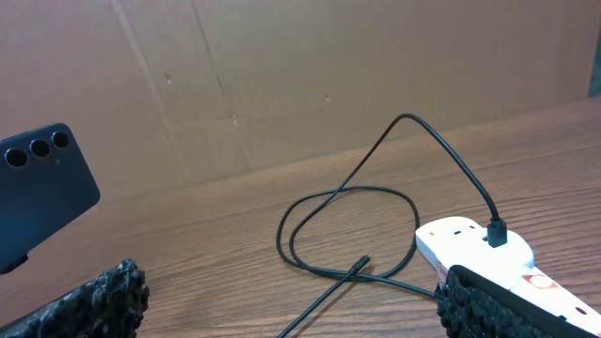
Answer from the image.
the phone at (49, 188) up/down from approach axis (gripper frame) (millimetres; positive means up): -38
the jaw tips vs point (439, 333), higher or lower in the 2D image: higher
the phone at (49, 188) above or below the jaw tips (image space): above
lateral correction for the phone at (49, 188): left
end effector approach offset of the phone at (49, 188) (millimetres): 129
